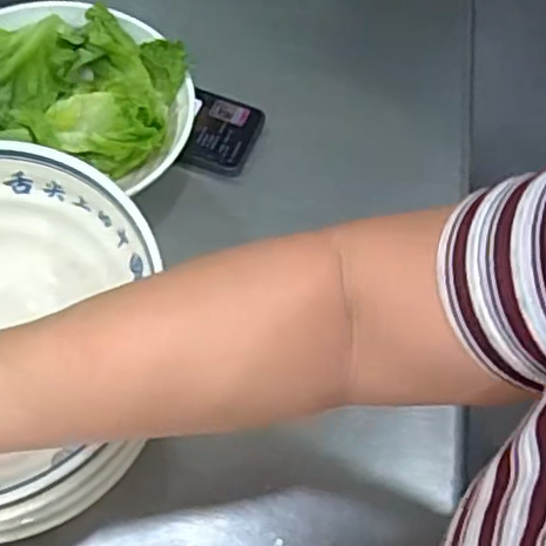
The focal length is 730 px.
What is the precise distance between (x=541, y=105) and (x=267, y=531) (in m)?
1.78

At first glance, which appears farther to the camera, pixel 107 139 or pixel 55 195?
pixel 107 139

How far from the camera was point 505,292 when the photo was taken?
10.66 inches

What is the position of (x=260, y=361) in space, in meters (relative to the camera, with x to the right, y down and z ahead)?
(-0.006, 0.037, 0.310)

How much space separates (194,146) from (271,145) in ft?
0.24

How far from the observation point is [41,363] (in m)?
0.28

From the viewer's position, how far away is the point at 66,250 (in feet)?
1.50

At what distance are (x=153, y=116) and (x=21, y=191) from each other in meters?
0.14

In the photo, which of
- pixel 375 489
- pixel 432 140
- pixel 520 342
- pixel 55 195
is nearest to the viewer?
pixel 520 342

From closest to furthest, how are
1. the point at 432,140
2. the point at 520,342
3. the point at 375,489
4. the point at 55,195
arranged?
the point at 520,342 < the point at 55,195 < the point at 375,489 < the point at 432,140

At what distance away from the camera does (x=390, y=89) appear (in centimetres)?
77.3

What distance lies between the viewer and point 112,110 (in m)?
0.57

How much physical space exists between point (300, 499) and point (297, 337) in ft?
0.81

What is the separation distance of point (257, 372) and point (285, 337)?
0.02 metres

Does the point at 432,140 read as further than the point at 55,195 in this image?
Yes

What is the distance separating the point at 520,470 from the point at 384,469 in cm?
30.1

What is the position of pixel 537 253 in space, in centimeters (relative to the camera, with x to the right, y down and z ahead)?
(9.1, -0.8, 26.7)

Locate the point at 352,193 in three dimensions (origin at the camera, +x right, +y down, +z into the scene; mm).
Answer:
(69, -71, 656)

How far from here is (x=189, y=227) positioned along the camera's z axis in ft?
2.03

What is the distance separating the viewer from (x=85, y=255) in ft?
1.49

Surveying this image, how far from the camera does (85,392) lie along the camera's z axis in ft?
0.95

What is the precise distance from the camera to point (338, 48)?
793 mm
